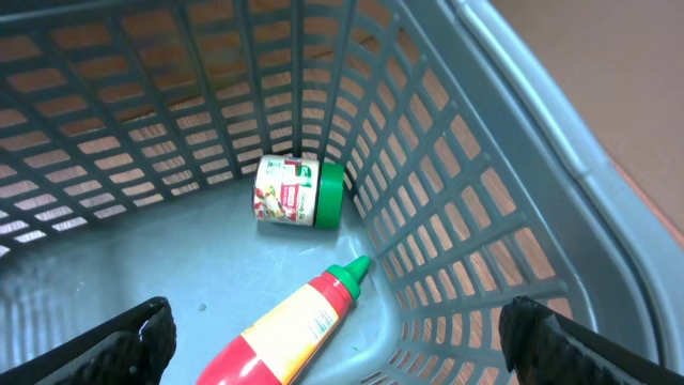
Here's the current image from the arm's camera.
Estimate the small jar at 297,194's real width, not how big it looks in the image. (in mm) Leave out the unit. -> 84
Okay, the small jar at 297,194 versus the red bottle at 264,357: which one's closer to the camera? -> red bottle
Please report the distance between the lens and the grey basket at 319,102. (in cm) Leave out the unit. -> 31.4
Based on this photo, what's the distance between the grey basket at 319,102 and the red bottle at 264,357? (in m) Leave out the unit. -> 0.219
